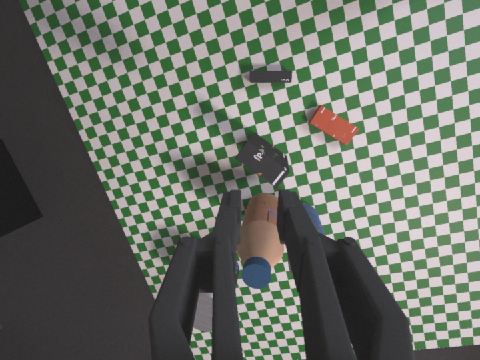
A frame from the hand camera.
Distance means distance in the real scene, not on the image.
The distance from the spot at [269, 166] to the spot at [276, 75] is 5 inches.
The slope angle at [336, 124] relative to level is 0 deg.
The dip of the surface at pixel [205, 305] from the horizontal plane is 0 deg.
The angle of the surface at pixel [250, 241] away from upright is 25 deg.
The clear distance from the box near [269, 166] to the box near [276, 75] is 3 inches.
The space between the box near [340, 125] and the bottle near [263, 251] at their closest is 5 inches.
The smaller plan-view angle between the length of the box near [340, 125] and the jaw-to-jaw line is 30 deg.
